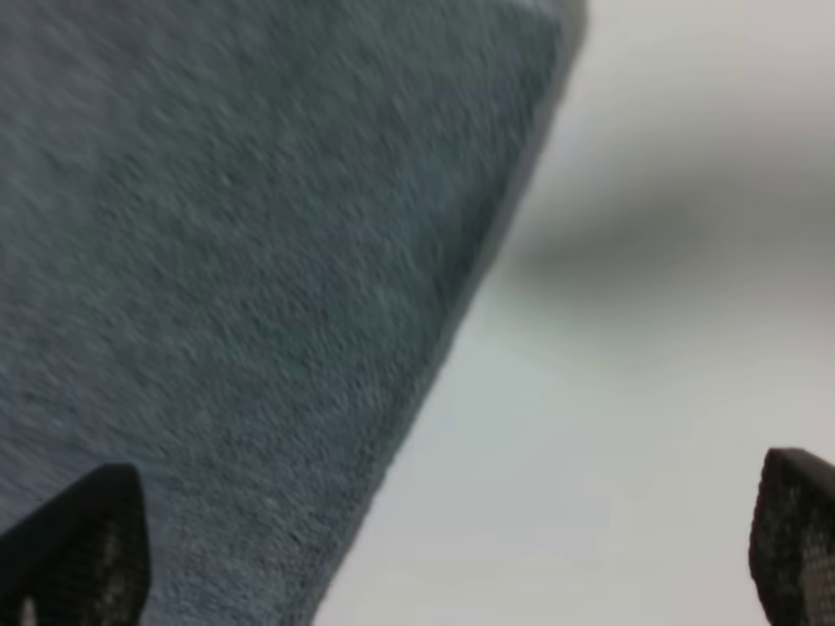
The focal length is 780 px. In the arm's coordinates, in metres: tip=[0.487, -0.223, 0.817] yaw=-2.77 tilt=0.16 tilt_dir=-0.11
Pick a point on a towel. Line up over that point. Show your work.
Towel: pixel (260, 261)
Spot straight below the gripper: (479, 332)
Gap right in the image ≈ -0.053 m
Gap up in the image ≈ 0.020 m
Image right, in the arm's axes = (cos(yaw), sin(yaw)) = (cos(-2.77), sin(-2.77)) = (-0.932, -0.363)
Image up, in the arm's axes = (-sin(yaw), cos(yaw)) = (0.363, -0.932)
Move = gap right * image right + gap up * image up = -0.053 * (-0.932, -0.363) + 0.020 * (0.363, -0.932) = (0.057, 0.001) m
Target = tip + move = (0.487, -0.223) + (0.057, 0.001) = (0.544, -0.222) m
Distance to move = sqrt(0.057^2 + 0.001^2) = 0.057 m
Already lined up (within 0.02 m)? 0.057 >= 0.02, so no
